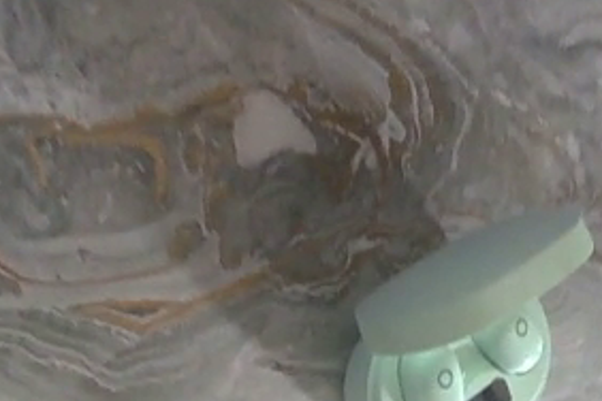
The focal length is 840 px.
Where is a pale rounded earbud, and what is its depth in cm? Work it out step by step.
Position in the image: (428, 376)
Edge pixels: (401, 396), (465, 389)
Span in pixels = sqrt((465 - 401)^2 + (396 - 389)^2) = 64 px
Actual span: about 1.5 cm
Depth = focal length * actual span / span in pixels = 840 * 1.5 / 64 = 19.7 cm
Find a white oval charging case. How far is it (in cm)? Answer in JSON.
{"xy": [485, 280], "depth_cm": 16.7}
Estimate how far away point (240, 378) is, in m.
0.187
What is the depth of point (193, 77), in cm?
19.1
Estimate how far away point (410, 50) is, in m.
0.229
